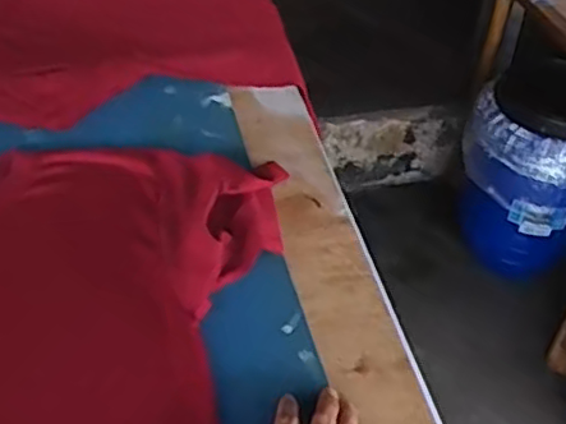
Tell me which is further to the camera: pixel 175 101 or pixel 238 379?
pixel 175 101

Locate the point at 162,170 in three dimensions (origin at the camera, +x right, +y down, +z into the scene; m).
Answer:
(-0.131, -0.045, 0.792)

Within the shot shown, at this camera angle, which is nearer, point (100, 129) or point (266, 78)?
point (100, 129)

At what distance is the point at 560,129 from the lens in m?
1.55

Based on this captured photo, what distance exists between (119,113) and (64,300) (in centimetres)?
23.9

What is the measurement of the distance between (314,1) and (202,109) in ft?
3.07

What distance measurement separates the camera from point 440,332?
201.1cm

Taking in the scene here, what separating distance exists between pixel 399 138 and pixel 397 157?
65 millimetres

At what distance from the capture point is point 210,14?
1.07 metres

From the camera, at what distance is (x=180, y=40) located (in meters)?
1.01

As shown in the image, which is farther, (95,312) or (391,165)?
(391,165)

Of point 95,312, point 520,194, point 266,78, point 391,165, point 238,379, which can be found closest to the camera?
point 238,379

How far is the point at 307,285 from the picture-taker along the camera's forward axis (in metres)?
0.72

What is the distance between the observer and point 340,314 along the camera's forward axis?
2.291ft

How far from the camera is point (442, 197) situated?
6.846ft

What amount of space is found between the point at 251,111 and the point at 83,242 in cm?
27.2

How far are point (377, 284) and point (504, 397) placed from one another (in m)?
1.20

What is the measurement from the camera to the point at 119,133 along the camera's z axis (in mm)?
864

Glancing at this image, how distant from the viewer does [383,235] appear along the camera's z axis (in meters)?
2.12

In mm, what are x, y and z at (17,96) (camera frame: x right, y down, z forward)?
(-320, -139, 872)

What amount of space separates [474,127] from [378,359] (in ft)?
3.58

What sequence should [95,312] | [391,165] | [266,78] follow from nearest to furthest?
1. [95,312]
2. [266,78]
3. [391,165]

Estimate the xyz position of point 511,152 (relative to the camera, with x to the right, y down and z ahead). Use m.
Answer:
(0.490, -0.128, 1.569)
